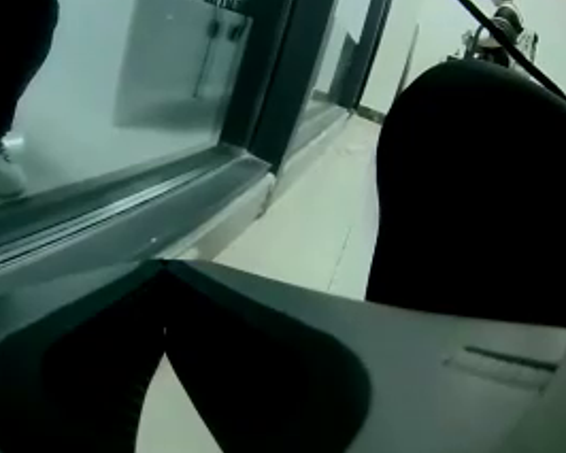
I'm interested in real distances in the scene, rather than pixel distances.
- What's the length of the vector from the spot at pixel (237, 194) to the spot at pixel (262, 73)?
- ~327 mm
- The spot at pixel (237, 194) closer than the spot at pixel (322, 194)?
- Yes
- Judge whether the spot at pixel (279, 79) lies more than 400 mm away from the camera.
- Yes
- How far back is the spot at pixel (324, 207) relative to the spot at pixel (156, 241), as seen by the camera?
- ~714 mm
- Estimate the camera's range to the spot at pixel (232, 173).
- ~767 mm
